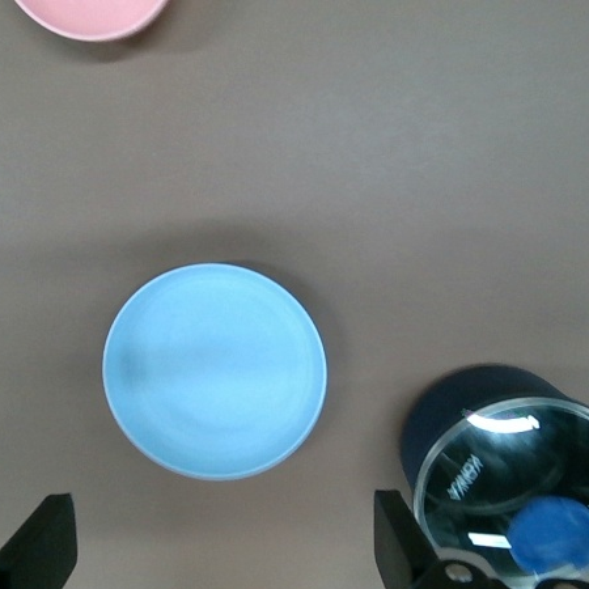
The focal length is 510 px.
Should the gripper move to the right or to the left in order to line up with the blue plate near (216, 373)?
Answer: left
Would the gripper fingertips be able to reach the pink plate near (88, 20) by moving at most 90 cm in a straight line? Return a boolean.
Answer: True
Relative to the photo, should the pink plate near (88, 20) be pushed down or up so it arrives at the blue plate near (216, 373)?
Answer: down
